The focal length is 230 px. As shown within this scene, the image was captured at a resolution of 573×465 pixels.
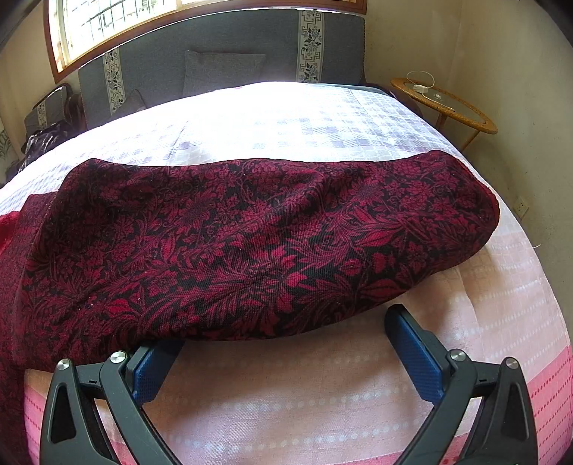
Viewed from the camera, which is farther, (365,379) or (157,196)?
(157,196)

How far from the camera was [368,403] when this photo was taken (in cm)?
8.1

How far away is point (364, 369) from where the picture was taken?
9.2cm

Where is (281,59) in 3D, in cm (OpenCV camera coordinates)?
(-2.5, -76.5, 80.3)

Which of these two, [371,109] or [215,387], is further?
[371,109]

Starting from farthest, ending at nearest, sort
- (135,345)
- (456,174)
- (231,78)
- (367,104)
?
(231,78) → (367,104) → (456,174) → (135,345)

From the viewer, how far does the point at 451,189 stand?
116mm

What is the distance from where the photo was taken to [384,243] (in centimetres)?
9.4

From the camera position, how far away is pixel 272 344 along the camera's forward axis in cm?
10.1

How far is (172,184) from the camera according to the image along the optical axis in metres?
0.138

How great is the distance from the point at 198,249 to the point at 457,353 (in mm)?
123

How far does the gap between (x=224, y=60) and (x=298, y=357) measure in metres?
1.051

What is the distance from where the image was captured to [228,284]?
0.087 m

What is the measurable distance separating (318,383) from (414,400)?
0.052 m

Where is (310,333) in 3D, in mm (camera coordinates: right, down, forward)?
(12, 49, 105)

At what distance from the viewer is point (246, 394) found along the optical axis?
0.085m

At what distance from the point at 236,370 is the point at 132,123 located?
15.48 inches

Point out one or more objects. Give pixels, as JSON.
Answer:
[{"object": "grey sofa", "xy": [158, 59]}, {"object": "window", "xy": [199, 10]}]
